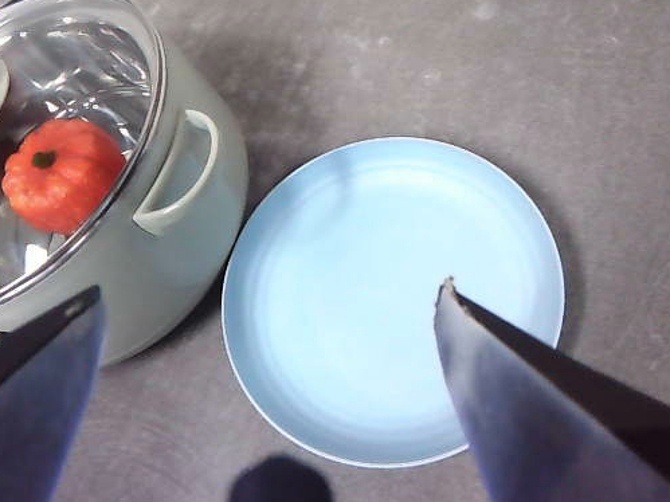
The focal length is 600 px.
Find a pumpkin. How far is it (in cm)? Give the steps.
Pixel: (63, 172)
Edge pixels: (21, 218), (100, 127)
Apparent size = √((100 - 21)² + (218 - 127)²) = 121 px
Physical size ≈ 7.9 cm
Depth = focal length × physical size / apparent size = 600 × 7.9 / 121 = 39.2 cm
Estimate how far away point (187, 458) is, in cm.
37.8
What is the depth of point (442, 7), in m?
0.463
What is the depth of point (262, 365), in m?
0.377
